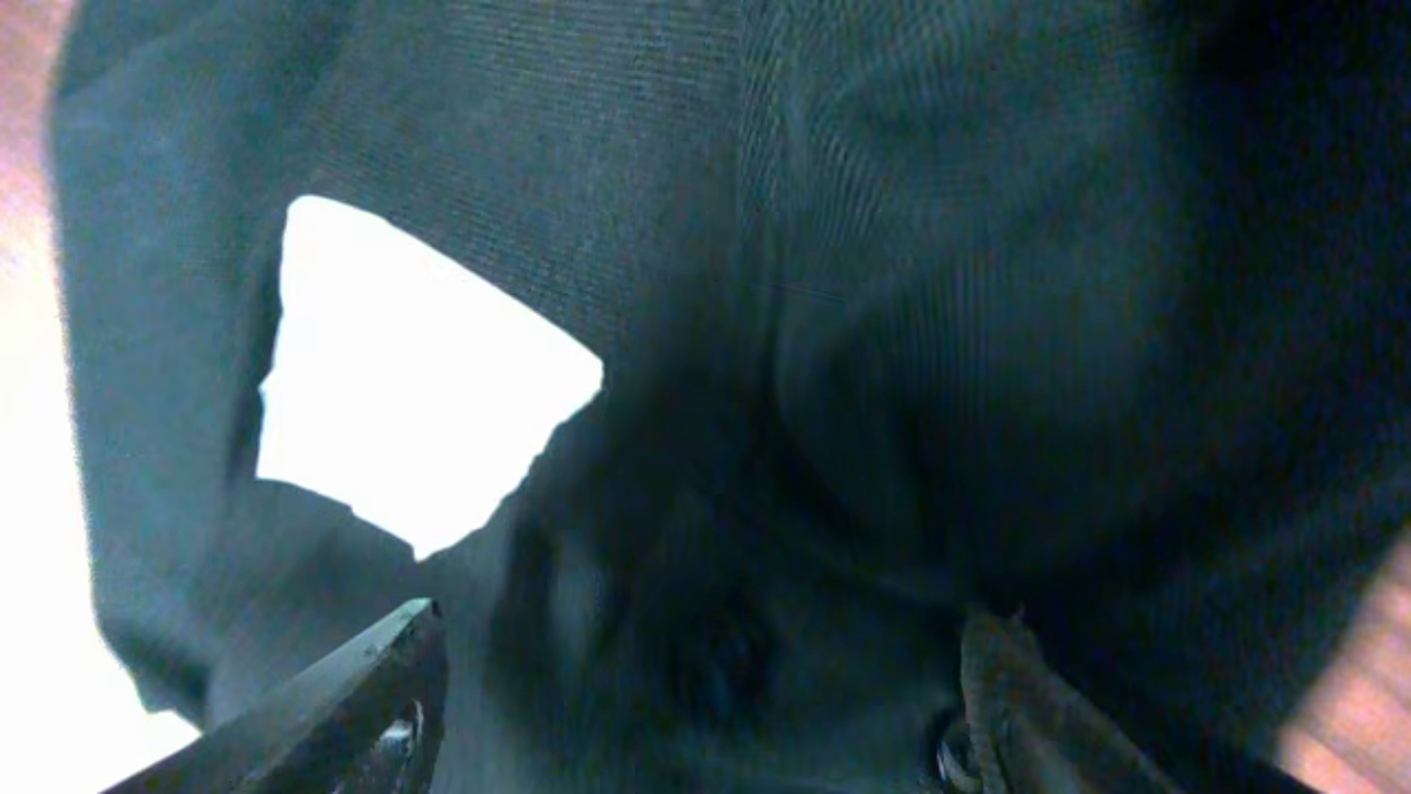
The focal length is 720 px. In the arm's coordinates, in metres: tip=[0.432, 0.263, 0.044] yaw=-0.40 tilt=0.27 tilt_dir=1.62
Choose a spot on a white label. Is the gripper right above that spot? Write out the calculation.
White label: pixel (424, 387)
Spot straight below the gripper: (713, 586)
Offset right in the image ≈ -0.053 m
Offset up in the image ≈ 0.030 m
Image right, in the arm's axes = (cos(yaw), sin(yaw)) = (cos(-0.40), sin(-0.40)) = (0.921, -0.389)
Image up, in the arm's axes = (-sin(yaw), cos(yaw)) = (0.389, 0.921)
Move = offset right × image right + offset up × image up = -0.053 × (0.921, -0.389) + 0.030 × (0.389, 0.921) = (-0.037, 0.048) m
Goal = tip + move = (0.432, 0.263) + (-0.037, 0.048) = (0.395, 0.311) m
Distance to move = √((-0.037)² + 0.048²) = 0.061 m
Lined up (within 0.02 m)? 0.061 ≥ 0.02, so no
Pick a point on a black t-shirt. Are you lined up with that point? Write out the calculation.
Black t-shirt: pixel (962, 252)
Spot straight below the gripper: (713, 586)
Offset right in the image ≈ 0.035 m
Offset up in the image ≈ 0.054 m
Image right, in the arm's axes = (cos(yaw), sin(yaw)) = (cos(-0.40), sin(-0.40)) = (0.921, -0.389)
Image up, in the arm's axes = (-sin(yaw), cos(yaw)) = (0.389, 0.921)
Move = offset right × image right + offset up × image up = 0.035 × (0.921, -0.389) + 0.054 × (0.389, 0.921) = (0.053, 0.036) m
Goal = tip + move = (0.432, 0.263) + (0.053, 0.036) = (0.485, 0.299) m
Distance to move = √(0.053² + 0.036²) = 0.064 m
Lined up (within 0.02 m)? 0.064 ≥ 0.02, so no
